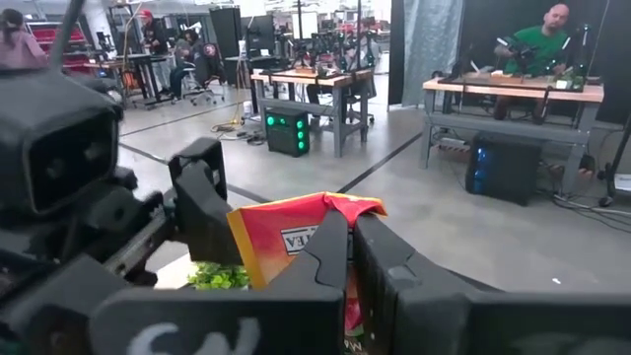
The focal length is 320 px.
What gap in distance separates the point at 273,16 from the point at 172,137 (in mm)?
1987

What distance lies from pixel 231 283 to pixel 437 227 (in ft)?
6.273

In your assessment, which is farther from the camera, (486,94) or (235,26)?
(235,26)

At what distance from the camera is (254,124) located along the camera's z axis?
4.260 metres

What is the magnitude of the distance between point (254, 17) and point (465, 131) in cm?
282.7

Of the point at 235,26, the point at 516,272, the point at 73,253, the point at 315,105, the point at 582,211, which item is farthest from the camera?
the point at 235,26

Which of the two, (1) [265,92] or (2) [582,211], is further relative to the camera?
(1) [265,92]

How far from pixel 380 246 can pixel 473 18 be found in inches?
168.50

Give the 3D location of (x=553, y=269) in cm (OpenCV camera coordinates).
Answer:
(134.8, 53.4, 177.5)

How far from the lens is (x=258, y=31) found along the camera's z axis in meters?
3.967

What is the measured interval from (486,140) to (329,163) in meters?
1.450

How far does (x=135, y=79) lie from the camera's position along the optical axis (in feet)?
15.931

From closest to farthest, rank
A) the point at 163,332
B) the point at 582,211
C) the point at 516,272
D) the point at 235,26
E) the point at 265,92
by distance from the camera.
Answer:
the point at 163,332, the point at 516,272, the point at 582,211, the point at 265,92, the point at 235,26

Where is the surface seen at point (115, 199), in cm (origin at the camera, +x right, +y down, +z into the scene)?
(-10.4, 1.3, 16.7)

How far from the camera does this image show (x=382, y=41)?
4617mm

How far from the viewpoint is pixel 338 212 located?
104 millimetres

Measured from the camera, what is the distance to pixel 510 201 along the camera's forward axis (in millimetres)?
2424

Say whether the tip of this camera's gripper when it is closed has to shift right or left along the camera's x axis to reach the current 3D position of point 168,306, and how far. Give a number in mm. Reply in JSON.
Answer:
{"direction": "left", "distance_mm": 26}

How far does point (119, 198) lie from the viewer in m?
0.169

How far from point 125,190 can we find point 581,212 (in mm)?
2892

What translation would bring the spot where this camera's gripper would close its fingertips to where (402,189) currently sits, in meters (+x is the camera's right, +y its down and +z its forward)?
(0.746, 0.110, 2.594)

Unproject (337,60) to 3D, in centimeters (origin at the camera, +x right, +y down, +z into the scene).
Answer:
(25.7, -119.7, 336.1)

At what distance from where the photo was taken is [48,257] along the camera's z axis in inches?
5.48

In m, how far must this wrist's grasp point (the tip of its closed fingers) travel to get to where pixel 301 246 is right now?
0.017

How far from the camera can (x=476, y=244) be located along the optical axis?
2.014 m

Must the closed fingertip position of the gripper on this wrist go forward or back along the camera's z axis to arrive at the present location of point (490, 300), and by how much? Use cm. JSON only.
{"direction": "back", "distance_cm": 7.3}

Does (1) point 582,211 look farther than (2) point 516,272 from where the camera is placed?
Yes
